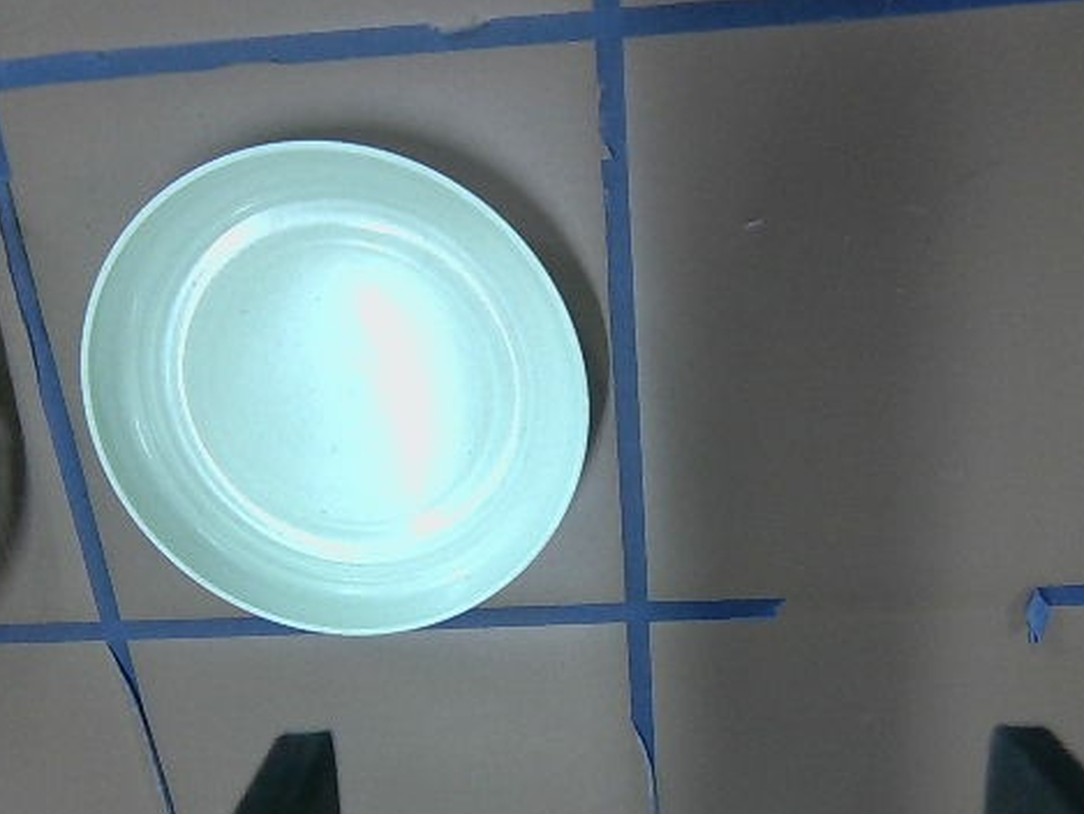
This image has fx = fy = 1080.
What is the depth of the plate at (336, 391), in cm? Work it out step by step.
Physical size ≈ 19.5 cm
Edges: (150, 203), (519, 573)
Size in pixels = √((519 − 150)² + (573 − 203)²) = 523 px
Distance = focal length × physical size / size in pixels = 1080 × 19.5 / 523 = 40.3 cm
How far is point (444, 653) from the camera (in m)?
0.483
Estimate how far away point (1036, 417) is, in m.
0.427
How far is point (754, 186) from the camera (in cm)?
40.0
